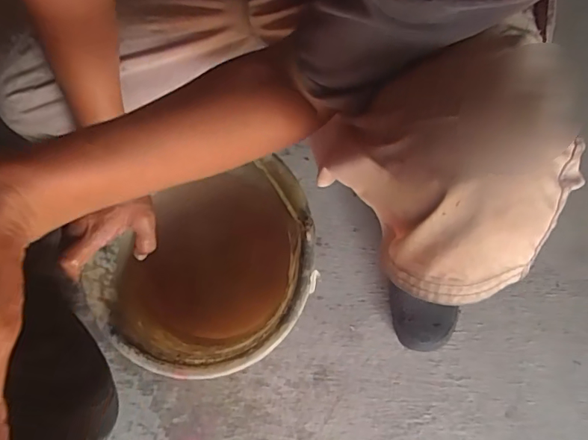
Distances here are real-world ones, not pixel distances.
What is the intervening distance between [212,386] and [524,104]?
63.7cm

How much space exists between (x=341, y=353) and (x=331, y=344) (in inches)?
0.88

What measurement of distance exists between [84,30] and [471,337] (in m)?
0.690

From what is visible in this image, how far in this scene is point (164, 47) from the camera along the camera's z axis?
22.00 inches

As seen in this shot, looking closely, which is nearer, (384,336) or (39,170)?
(39,170)

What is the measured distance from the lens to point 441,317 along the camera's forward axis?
0.734 metres

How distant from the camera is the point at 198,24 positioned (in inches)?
21.93

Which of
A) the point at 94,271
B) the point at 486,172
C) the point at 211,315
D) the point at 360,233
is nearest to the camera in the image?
the point at 486,172

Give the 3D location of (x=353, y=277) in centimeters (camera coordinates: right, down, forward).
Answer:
(10.0, 9.6, 79.5)

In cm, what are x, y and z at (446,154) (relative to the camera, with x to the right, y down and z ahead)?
(8.6, -3.7, 27.0)

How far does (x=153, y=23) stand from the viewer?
55.5 centimetres

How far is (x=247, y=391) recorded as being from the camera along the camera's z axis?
2.466 feet

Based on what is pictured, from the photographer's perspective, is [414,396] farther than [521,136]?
Yes

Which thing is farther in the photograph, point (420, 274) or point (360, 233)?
point (360, 233)

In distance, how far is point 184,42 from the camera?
559 millimetres

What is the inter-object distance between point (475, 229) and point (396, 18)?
0.133 metres

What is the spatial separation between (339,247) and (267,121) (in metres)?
0.470

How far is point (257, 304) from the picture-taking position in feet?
2.429

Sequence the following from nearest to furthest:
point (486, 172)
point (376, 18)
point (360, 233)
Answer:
point (486, 172)
point (376, 18)
point (360, 233)

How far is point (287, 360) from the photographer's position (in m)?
0.768

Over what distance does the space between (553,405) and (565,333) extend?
4.55 inches

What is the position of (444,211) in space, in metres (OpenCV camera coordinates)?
(0.084, -0.005, 0.265)

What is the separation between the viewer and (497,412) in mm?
749
